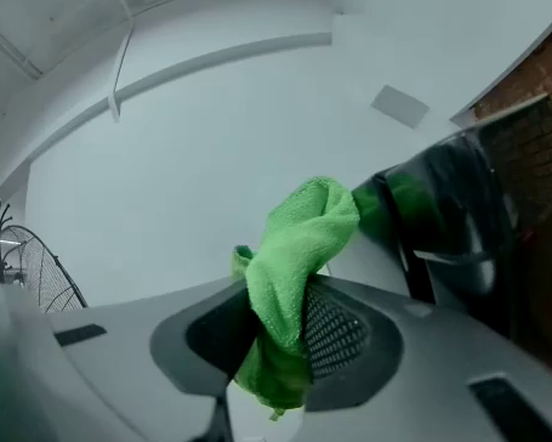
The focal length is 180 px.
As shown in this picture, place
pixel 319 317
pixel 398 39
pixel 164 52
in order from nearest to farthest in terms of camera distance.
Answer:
pixel 319 317 < pixel 398 39 < pixel 164 52

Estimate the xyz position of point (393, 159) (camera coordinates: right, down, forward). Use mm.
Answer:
(483, -236, 638)

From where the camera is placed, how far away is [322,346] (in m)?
0.083

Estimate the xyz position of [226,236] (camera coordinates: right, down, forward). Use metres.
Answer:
(-0.168, 0.054, 0.619)

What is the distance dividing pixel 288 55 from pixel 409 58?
598 millimetres

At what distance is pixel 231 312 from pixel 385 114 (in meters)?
0.933

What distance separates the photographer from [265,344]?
0.102 metres

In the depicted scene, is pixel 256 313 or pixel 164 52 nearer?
pixel 256 313

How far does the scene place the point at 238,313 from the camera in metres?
0.086

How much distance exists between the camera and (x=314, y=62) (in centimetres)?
70.0

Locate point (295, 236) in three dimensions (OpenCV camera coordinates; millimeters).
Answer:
(10, 8, 96)

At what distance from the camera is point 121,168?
0.659 m

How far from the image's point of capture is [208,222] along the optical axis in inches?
24.61

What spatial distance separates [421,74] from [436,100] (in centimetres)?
12.4

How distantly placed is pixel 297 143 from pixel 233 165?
25.9 centimetres

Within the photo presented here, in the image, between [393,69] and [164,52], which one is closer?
[393,69]

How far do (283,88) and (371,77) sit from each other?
434 millimetres

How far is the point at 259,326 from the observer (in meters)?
0.100

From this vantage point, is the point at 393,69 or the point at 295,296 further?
the point at 393,69

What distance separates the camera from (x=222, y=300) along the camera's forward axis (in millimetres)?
78

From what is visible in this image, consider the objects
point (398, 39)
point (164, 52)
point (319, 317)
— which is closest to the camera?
point (319, 317)

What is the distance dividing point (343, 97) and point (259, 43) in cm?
53.3

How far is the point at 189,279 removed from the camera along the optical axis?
605mm
